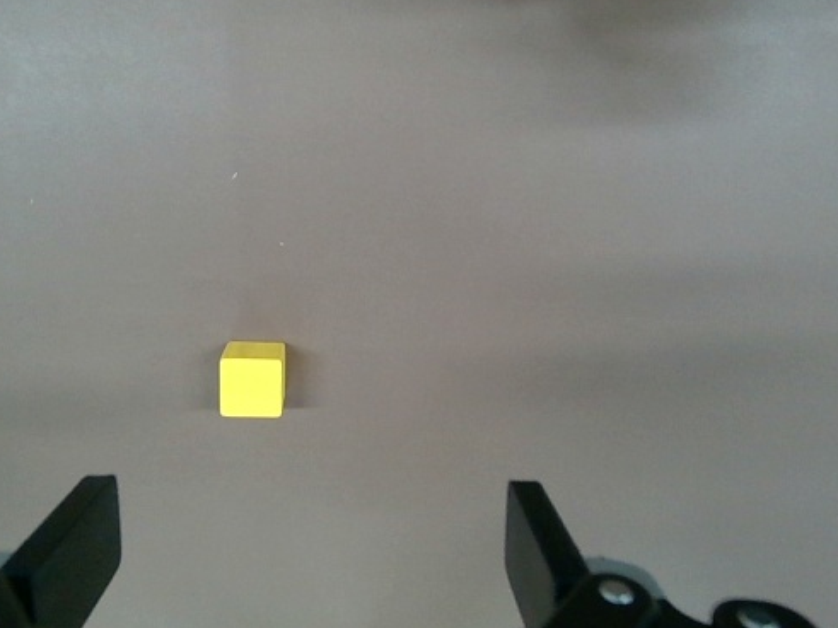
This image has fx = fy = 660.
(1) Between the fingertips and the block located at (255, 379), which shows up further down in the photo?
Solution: In the photo, the fingertips appear further down.
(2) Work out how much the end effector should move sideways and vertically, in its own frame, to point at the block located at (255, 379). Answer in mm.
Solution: The in-plane displacement from the gripper axis to the block located at (255, 379) amounts to 72 millimeters to the left and 80 millimeters down.
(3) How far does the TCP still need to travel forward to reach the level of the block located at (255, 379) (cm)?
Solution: 36 centimeters along the approach axis.
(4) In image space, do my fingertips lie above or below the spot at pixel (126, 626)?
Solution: The fingertips appear above the spot at pixel (126, 626) in the image.
